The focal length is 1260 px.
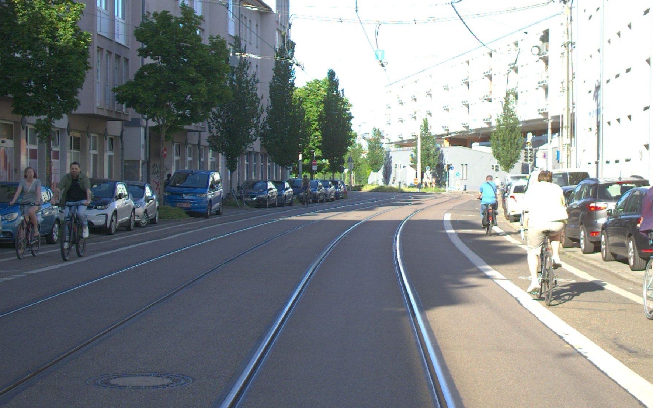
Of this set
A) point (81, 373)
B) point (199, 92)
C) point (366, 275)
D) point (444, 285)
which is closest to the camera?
point (81, 373)

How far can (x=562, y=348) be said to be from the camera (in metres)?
11.6

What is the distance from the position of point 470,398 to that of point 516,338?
3511 millimetres

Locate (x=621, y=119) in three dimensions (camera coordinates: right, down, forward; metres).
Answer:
(11.06, -3.15, 47.35)

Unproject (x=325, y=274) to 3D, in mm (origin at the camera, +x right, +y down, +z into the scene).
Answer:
(-17, 1092, 19584)

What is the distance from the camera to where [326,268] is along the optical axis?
21122 mm

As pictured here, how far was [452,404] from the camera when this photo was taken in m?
8.68

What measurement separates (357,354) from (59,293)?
6.59 metres

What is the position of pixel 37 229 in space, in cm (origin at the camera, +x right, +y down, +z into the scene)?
(-570, 50, 2495)

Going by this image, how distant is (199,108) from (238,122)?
526 inches

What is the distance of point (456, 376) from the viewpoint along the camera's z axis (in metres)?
9.75

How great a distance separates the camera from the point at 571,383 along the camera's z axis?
9.61 m

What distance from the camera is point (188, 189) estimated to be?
50.7 meters

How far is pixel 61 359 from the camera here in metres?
10.6

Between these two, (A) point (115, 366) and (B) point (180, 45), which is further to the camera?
(B) point (180, 45)

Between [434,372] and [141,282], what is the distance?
29.3 ft

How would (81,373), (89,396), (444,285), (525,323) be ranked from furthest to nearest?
1. (444,285)
2. (525,323)
3. (81,373)
4. (89,396)

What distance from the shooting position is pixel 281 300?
1549 centimetres

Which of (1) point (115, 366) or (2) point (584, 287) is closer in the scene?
(1) point (115, 366)

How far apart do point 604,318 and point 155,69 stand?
36577 millimetres

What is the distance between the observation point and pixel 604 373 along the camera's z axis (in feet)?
33.5

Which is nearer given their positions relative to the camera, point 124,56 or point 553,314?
point 553,314

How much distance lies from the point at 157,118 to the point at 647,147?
2420cm
